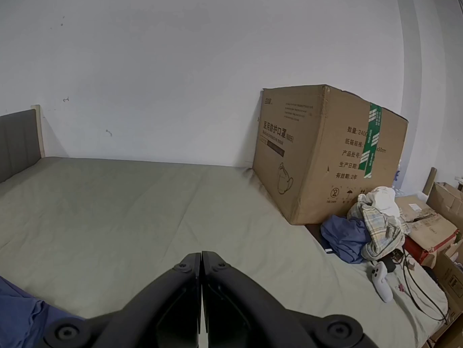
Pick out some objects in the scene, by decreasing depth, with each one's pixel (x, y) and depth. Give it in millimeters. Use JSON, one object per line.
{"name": "large brown cardboard box", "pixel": [318, 148], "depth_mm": 540}
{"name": "blue crumpled cloth", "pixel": [347, 238], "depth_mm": 482}

